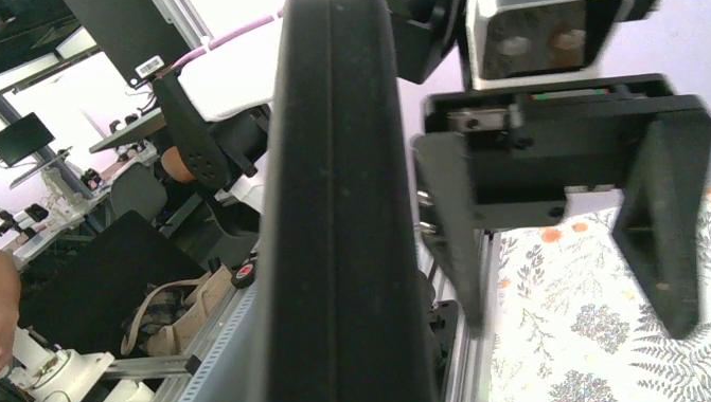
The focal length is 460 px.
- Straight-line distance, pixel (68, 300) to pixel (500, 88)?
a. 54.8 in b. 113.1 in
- a
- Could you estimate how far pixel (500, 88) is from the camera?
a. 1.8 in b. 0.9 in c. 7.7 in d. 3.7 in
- c
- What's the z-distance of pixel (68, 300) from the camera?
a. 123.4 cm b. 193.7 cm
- a
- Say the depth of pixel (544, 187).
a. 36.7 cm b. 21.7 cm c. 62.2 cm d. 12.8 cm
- b
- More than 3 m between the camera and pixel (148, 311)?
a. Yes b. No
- b
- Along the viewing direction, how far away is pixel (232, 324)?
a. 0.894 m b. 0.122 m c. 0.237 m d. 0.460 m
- a
